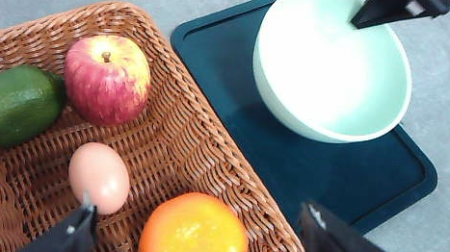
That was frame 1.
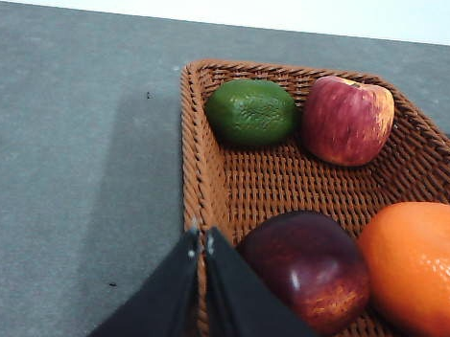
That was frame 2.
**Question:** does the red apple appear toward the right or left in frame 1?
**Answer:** left

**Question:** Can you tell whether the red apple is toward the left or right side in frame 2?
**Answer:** right

